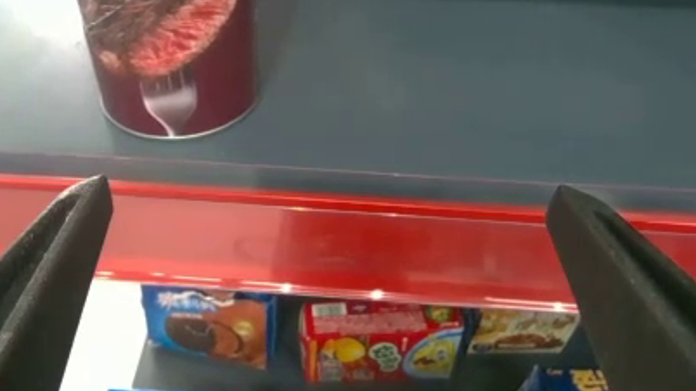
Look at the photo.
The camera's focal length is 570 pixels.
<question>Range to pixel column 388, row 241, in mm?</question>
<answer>About 218 millimetres.</answer>
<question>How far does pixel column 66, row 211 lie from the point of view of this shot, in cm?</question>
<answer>About 10.6 centimetres.</answer>
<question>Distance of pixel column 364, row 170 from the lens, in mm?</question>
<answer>About 217 millimetres.</answer>
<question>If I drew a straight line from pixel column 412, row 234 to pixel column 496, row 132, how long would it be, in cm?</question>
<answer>About 5.7 centimetres.</answer>
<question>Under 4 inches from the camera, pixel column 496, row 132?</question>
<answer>No.</answer>
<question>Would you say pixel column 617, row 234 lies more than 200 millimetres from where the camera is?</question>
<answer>No.</answer>
